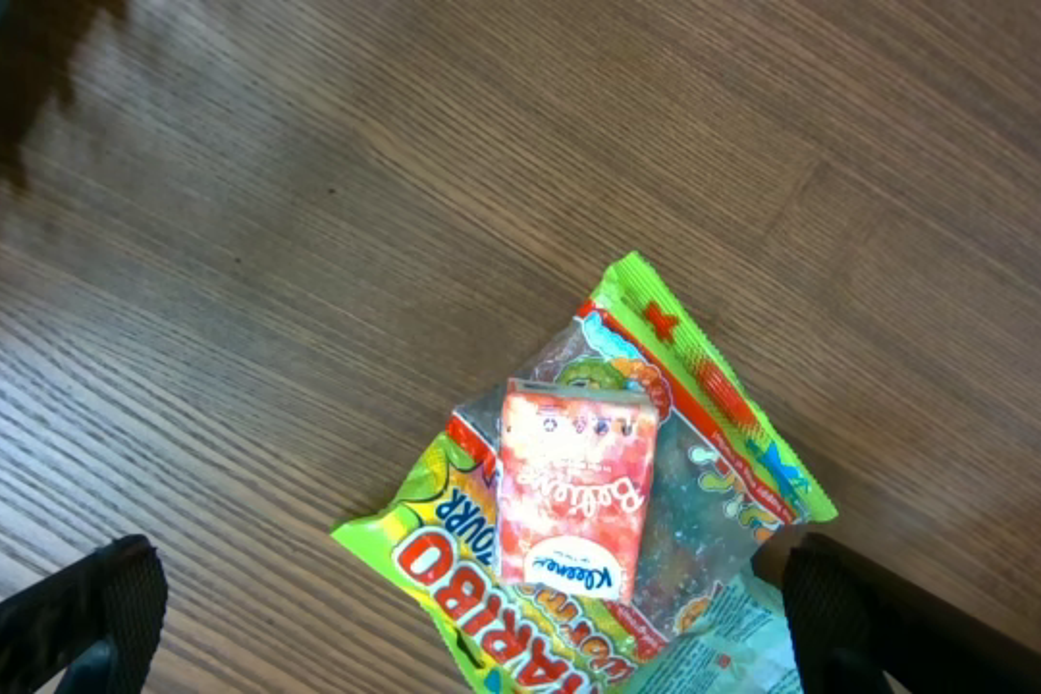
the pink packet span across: 5.0 cm
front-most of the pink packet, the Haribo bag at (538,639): the pink packet
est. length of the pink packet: 7.2 cm
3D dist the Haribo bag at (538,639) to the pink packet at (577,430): 9.8 cm
